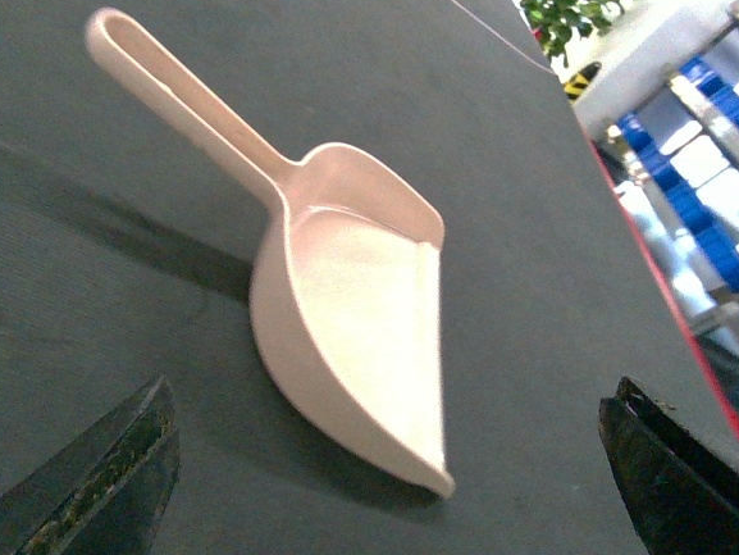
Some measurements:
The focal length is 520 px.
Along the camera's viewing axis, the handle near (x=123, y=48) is 9.9 in out.
